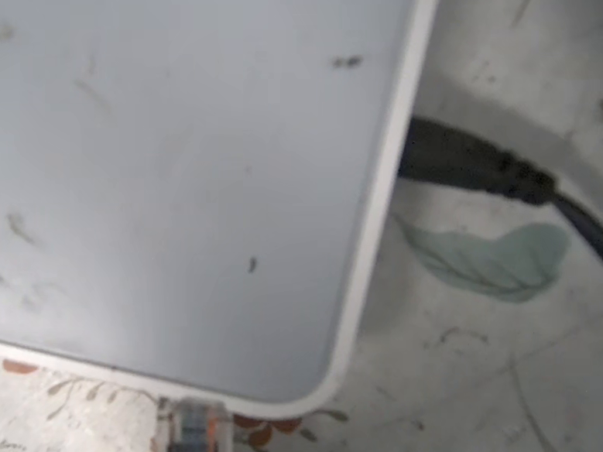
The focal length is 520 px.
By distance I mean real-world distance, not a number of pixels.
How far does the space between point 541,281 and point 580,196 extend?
14mm

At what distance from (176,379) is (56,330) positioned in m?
0.020

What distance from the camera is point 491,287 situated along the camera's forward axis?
0.100 meters

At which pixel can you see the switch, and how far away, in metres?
(53,112), 0.071 metres

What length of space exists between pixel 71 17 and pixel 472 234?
7.2 cm

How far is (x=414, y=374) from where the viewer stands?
0.101 m

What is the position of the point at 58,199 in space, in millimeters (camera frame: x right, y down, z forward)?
(-36, -4, 73)

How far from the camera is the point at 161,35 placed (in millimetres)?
72

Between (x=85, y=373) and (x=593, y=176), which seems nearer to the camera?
(x=85, y=373)

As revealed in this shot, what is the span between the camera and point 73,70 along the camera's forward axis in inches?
2.80

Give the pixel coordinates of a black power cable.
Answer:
[472, 169]

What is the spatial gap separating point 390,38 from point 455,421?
0.216ft

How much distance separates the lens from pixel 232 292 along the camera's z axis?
0.075 meters

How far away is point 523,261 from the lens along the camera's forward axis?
0.099 meters

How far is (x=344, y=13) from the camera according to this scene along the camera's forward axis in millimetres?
73

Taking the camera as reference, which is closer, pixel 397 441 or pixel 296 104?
pixel 296 104

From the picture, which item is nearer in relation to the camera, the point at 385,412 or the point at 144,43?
the point at 144,43

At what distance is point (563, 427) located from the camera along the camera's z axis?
0.104m

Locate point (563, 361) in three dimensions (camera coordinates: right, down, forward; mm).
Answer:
(45, 23, 102)
